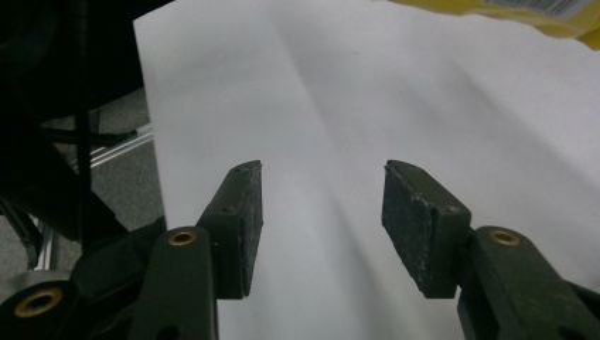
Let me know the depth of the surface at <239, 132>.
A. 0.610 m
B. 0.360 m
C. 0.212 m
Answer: C
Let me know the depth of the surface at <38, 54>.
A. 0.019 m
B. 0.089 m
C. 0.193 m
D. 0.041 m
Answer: C
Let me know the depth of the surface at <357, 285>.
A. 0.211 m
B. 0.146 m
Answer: B
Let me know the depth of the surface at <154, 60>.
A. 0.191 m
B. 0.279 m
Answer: B
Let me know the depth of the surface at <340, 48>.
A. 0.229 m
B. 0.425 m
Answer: A
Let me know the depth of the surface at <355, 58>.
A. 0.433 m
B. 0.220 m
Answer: B
